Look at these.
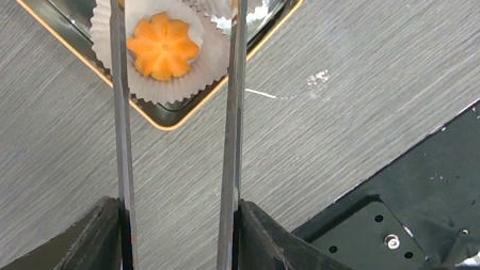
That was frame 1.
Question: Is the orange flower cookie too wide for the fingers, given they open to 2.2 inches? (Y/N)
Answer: N

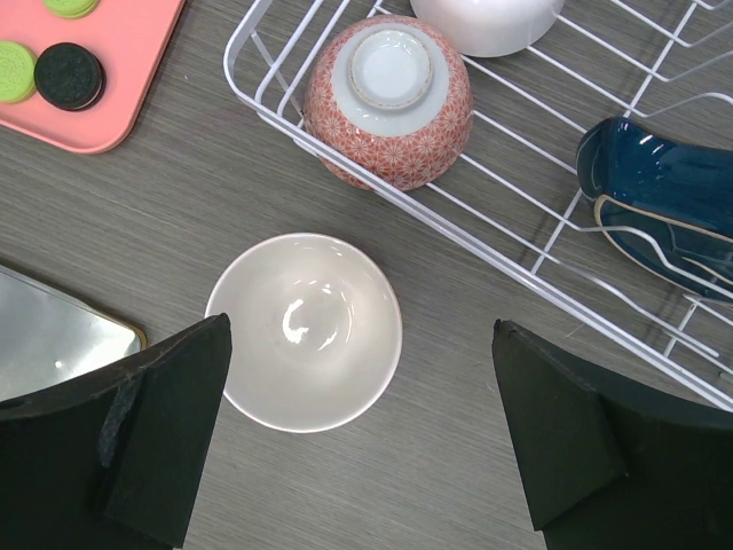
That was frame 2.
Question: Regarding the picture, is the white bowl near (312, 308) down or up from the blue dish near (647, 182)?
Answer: down

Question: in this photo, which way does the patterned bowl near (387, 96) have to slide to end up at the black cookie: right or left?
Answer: left

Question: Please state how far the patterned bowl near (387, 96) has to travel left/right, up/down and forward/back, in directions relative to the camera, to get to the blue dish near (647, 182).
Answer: 4.9 inches right, then 2.3 inches down, then 1.6 inches back

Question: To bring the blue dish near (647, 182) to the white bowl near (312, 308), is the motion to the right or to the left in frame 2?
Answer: left

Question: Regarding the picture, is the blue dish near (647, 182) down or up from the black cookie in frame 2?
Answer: down

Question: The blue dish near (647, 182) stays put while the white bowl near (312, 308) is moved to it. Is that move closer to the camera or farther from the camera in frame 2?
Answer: closer

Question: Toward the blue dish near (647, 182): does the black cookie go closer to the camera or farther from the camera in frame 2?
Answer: closer

